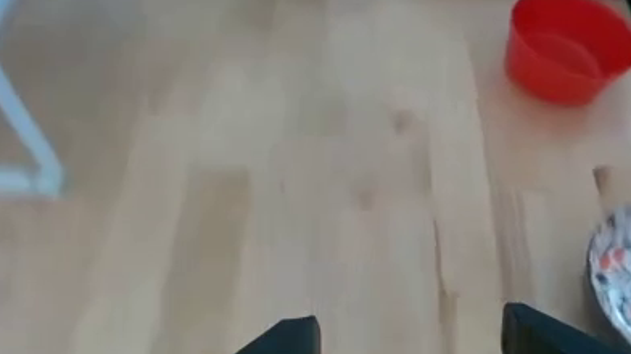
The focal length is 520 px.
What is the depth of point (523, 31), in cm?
50.5
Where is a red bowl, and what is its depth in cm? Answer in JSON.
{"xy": [573, 44], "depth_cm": 51.0}
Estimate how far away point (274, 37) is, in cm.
47.8
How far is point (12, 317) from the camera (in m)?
0.323
